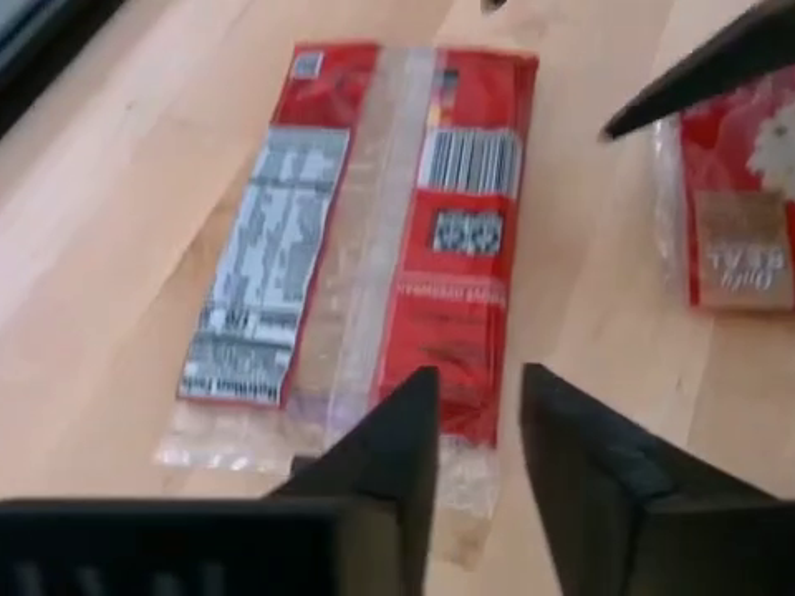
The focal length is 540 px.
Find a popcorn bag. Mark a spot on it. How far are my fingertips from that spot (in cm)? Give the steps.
Where the fingertips would meet: at (481, 397), depth: about 11.0 cm
Popcorn bag: at (358, 297), depth: about 17.9 cm
Forward = object depth - fingertip depth = 17.9 - 11.0 = 6.9 cm
Right of the fingertips: about -3.5 cm
Down from the fingertips: about -2.1 cm
Straight-line distance = sqrt(forward^2 + right^2 + down^2) = sqrt(6.9^2 + (-3.5)^2 + (-2.1)^2) = 8.0 cm
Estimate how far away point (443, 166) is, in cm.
19.3
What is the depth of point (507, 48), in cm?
23.1
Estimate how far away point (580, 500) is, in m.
0.073
